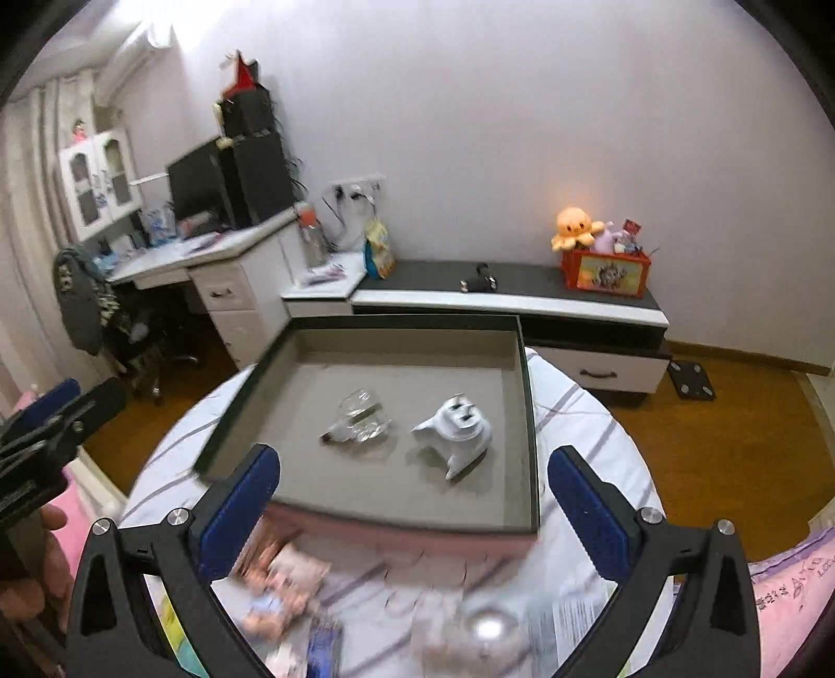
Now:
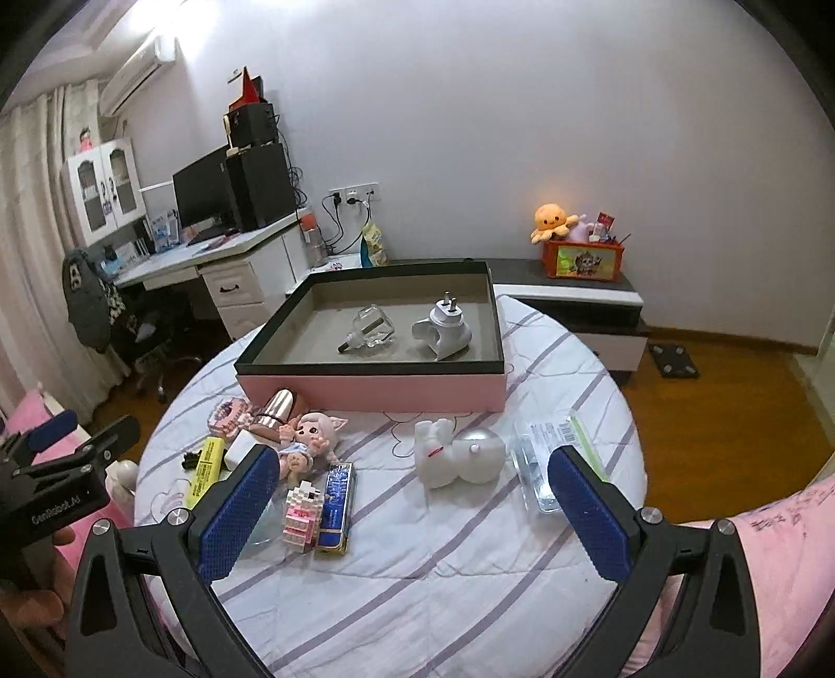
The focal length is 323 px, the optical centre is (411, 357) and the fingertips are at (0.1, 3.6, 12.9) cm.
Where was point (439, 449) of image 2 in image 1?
[443, 647]
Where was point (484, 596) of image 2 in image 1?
out of view
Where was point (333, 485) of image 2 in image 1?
[315, 649]
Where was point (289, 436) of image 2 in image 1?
[259, 585]
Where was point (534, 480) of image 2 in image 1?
[548, 658]
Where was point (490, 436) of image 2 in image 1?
[507, 627]
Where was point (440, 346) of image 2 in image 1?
[450, 461]
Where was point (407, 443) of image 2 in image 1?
[403, 597]
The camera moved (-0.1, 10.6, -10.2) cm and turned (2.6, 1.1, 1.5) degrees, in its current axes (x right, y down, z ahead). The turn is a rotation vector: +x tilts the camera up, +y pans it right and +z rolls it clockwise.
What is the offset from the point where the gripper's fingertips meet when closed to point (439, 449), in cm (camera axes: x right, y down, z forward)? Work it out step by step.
In image 1: (443, 647)
Lens distortion: too large to triangulate
Depth ≈ 22.6 cm
Right of the camera ≈ 2.1 cm
Down from the camera ≈ 6.6 cm
Offset = (right, down, depth) − fingertips = (2.1, 6.6, 22.6) − (0.1, 3.6, 12.9) = (2.0, 3.0, 9.7) cm
Between the fingers? no
